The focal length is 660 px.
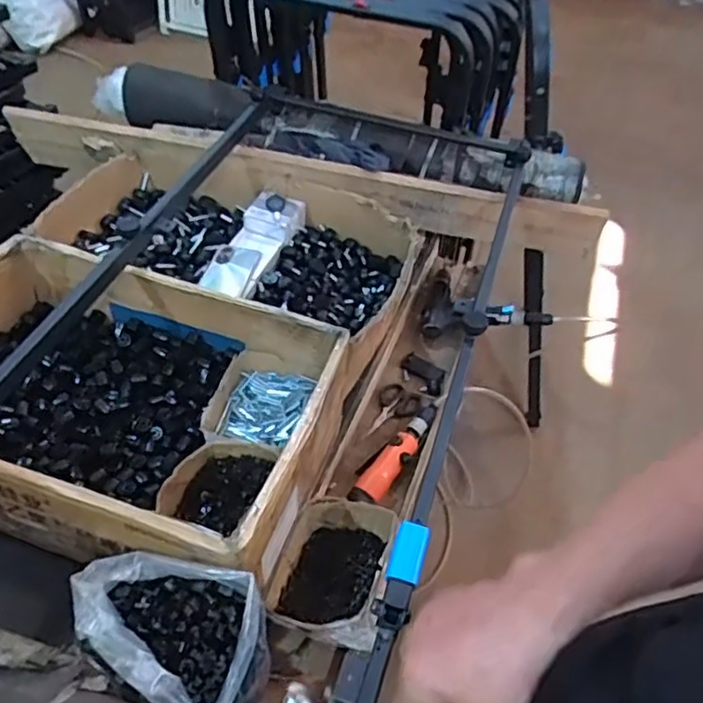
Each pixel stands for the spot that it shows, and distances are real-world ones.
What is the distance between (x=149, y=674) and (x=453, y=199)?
0.871 m

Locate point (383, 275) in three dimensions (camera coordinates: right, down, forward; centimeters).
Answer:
(5.7, -13.5, 116.4)

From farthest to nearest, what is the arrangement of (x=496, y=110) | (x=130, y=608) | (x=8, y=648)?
1. (x=496, y=110)
2. (x=130, y=608)
3. (x=8, y=648)

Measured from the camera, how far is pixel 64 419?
884 mm

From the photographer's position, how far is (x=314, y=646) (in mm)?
791

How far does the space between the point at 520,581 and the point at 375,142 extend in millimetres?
928

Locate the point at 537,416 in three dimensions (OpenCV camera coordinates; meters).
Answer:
(0.503, 0.176, 1.785)

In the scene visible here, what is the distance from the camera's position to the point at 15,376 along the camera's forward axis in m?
0.887

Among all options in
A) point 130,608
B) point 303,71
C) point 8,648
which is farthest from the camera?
point 303,71

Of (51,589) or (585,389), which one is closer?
(51,589)

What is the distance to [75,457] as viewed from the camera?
0.860 m

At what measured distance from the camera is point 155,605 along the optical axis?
0.648 metres

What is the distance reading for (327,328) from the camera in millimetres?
867

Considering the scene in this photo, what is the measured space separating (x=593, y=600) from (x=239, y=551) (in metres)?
0.351

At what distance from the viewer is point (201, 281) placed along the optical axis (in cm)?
114.8

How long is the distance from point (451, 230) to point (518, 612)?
2.905ft

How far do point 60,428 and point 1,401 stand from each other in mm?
83

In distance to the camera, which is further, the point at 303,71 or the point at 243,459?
the point at 303,71

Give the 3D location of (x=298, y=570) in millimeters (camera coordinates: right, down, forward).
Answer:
(-66, 278, 834)

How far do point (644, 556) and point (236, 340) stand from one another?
25.86 inches

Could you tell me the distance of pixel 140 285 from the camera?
939 millimetres

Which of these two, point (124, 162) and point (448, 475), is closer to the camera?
point (124, 162)

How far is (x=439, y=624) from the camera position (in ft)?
1.571
